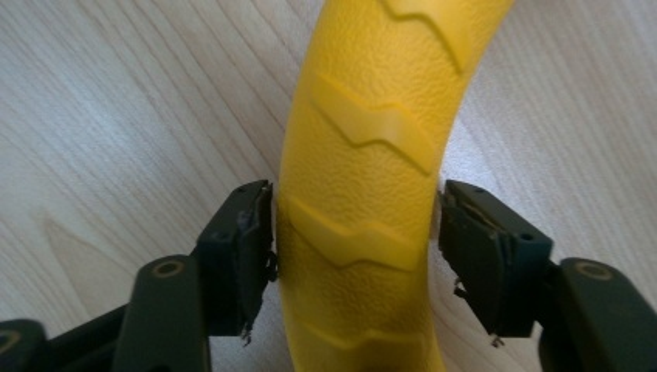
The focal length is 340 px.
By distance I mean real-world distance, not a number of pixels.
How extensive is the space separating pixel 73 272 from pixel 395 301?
0.377ft

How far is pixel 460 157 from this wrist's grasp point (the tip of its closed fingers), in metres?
0.04

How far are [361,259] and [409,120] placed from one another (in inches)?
1.18

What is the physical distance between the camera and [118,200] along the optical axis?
11.5 cm

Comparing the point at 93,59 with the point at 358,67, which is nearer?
the point at 358,67

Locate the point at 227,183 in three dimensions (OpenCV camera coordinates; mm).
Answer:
(-34, -1, 113)

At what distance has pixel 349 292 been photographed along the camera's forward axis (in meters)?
0.07

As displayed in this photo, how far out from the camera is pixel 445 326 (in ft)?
0.38

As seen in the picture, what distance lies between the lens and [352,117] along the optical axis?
6.7cm

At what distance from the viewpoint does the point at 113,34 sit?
10.8 centimetres

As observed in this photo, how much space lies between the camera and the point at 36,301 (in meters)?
0.12

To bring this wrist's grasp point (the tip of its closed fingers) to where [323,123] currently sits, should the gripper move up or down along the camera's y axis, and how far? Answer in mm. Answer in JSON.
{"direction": "up", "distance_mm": 19}

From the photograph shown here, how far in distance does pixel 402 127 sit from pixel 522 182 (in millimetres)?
66

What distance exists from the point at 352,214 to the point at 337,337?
0.093 ft

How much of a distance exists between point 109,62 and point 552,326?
14.0cm

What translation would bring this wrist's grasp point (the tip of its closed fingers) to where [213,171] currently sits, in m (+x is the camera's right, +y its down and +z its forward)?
(-0.047, -0.011, 0.000)

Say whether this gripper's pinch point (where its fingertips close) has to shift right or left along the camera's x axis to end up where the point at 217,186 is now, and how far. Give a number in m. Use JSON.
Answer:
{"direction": "left", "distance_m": 0.046}

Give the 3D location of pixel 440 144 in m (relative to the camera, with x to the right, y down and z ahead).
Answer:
(0.024, -0.009, 0.072)

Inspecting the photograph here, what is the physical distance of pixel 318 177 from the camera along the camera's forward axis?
7.1 centimetres

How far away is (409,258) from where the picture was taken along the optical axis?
73mm

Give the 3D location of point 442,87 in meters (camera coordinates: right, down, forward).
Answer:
(0.023, -0.020, 0.068)

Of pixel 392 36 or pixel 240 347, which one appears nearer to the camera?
pixel 392 36

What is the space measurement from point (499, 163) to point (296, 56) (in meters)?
0.07

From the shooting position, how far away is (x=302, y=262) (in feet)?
0.24

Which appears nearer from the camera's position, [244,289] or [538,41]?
[244,289]
